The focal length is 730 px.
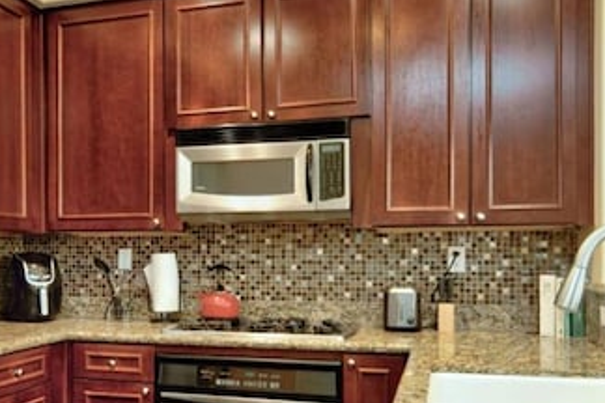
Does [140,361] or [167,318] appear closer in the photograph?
[140,361]

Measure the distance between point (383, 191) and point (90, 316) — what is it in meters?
1.56

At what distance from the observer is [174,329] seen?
2999 mm

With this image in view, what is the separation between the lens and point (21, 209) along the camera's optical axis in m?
3.04

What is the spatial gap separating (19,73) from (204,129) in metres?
0.86

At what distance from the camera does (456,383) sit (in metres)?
2.00

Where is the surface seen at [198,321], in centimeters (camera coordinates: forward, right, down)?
(323, -47, 54)

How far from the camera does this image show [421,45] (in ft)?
9.81

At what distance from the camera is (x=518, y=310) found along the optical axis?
3158mm

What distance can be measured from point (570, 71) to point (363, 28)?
78 centimetres

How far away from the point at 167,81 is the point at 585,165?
1.69 m

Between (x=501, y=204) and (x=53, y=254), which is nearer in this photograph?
(x=501, y=204)

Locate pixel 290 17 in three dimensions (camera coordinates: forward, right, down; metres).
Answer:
(3.08, -0.06, -0.76)

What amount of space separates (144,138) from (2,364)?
3.90 feet

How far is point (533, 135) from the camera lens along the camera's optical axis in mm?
2911

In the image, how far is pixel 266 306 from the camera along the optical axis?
334cm

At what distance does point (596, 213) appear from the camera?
281 centimetres

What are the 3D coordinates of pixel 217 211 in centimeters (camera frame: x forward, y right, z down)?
(308, -36, 4)

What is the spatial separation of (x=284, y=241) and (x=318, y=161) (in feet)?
1.69

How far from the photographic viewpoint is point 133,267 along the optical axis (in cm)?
347
